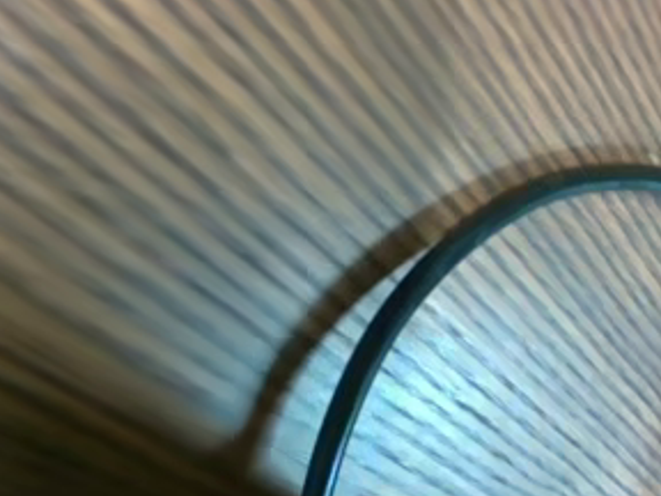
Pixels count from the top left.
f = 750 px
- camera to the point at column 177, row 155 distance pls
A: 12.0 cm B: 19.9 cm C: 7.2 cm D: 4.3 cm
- C
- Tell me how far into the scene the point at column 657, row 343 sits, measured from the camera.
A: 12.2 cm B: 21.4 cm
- A
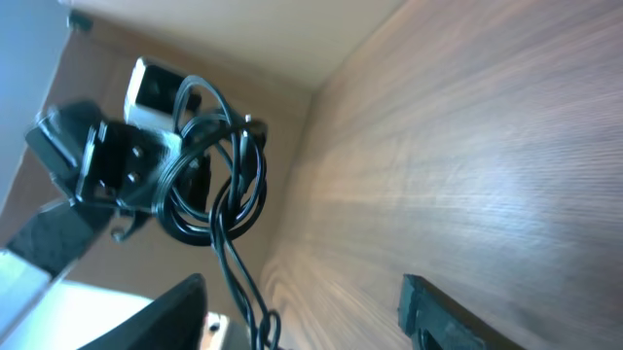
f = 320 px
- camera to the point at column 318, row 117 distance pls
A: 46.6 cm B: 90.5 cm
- B
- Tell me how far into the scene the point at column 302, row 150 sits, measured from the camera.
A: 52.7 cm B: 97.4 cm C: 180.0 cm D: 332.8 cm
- B
